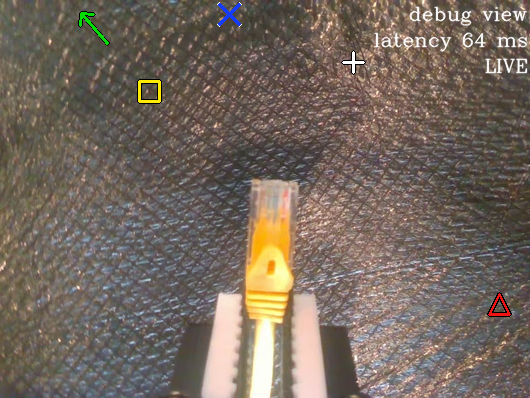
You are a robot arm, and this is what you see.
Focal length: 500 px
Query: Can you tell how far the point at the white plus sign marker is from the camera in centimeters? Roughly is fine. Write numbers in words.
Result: Thirty-five centimetres
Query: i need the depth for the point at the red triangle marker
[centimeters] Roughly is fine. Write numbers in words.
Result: Thirty-three centimetres
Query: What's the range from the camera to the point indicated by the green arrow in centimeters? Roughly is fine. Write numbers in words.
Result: Thirty-six centimetres
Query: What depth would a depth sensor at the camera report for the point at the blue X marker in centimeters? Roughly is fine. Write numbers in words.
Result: Thirty-six centimetres
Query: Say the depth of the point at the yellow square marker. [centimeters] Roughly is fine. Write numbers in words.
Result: Thirty-six centimetres
